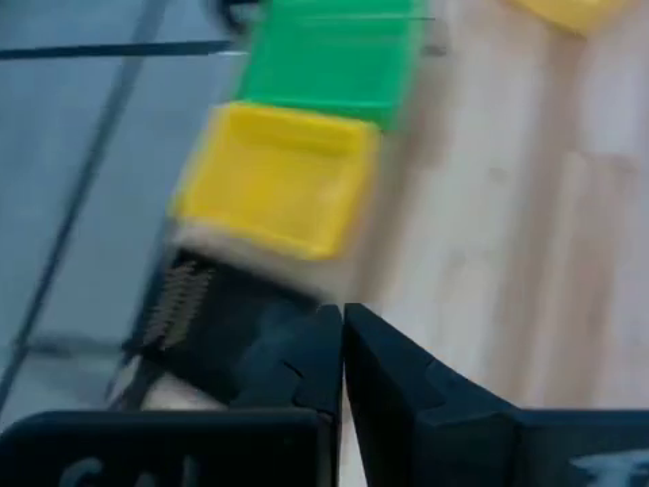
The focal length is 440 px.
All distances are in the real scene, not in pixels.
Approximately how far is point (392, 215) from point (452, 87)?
0.149 m

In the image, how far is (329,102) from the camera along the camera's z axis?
1.192 ft

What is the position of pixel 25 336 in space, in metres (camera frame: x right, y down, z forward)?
(-1.239, 0.383, 1.720)

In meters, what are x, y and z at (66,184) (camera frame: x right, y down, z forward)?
(-1.164, -0.266, 1.902)

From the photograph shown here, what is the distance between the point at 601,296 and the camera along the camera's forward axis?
358mm

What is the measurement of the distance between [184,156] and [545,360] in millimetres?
1601

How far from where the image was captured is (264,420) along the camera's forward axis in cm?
3.5

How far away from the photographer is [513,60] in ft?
1.462

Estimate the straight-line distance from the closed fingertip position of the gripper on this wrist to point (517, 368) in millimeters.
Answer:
306

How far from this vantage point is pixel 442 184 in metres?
0.430

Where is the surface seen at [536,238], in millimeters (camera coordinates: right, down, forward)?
(182, -4, 388)

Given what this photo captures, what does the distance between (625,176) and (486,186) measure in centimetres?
10.8

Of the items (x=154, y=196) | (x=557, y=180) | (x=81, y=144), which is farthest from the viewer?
(x=81, y=144)

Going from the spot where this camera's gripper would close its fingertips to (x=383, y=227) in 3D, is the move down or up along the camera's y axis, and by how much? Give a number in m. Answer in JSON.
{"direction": "up", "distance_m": 0.035}

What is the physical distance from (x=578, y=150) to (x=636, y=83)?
7.8 centimetres

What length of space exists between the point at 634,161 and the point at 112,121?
2025 mm

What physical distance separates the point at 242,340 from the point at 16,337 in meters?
1.823

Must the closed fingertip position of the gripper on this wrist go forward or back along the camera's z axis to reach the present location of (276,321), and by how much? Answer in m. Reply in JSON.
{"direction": "forward", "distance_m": 0.288}

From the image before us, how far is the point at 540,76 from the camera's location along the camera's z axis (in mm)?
432

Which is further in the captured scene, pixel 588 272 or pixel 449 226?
pixel 449 226

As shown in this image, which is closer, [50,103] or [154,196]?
[154,196]

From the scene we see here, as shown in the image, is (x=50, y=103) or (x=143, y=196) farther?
(x=50, y=103)

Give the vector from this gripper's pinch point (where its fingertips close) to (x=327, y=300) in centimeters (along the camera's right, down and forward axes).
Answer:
(-0.1, 3.1, 27.9)

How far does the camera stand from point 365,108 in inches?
13.98

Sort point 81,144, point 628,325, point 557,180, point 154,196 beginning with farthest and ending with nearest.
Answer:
point 81,144
point 154,196
point 557,180
point 628,325

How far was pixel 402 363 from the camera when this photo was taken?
7.4 centimetres

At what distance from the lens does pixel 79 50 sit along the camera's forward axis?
2182mm
